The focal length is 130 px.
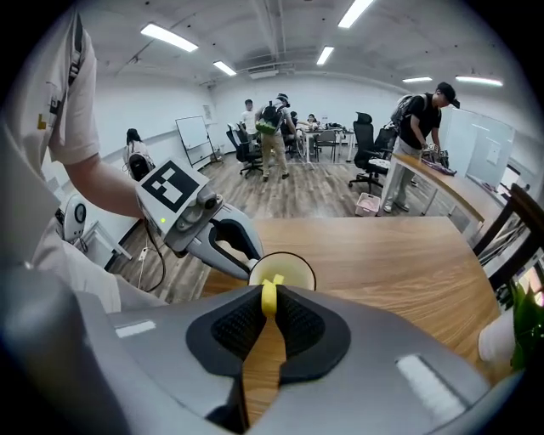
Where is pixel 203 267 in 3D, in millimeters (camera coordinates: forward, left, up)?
(1196, 683, -476)

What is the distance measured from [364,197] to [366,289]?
1729mm

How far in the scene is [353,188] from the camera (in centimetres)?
188.4

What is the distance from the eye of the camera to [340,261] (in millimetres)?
235

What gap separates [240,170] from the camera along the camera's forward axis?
116.44 inches

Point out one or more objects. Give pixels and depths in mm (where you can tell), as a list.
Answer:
- yellow stem (269, 297)
- cup (284, 270): 158 mm

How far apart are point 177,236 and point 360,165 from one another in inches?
89.41

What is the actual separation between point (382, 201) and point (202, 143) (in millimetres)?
4756

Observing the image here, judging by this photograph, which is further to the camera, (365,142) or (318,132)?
(318,132)

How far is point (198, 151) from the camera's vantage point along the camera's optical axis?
3.590 m

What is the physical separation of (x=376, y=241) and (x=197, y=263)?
4.847 ft

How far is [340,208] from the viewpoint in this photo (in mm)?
1561

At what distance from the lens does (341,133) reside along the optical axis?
2483 mm

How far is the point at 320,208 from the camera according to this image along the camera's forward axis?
5.316 ft

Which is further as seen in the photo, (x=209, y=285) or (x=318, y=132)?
(x=318, y=132)

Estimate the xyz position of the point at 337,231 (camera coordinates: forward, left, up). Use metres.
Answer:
(0.294, -0.164, -0.026)

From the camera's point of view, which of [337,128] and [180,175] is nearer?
[180,175]

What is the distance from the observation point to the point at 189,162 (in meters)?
3.345
